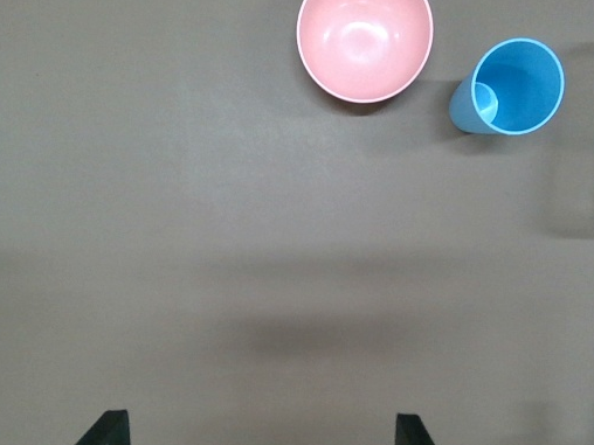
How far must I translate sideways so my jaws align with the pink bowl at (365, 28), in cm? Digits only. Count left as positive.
-8.7

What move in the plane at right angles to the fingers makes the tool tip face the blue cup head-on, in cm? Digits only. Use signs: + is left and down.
(-23.8, -19.5)

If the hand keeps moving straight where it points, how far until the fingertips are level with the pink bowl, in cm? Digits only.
34.4

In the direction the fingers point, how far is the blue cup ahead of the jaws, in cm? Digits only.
32.3

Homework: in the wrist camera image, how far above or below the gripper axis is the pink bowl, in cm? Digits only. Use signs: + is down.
-26.5

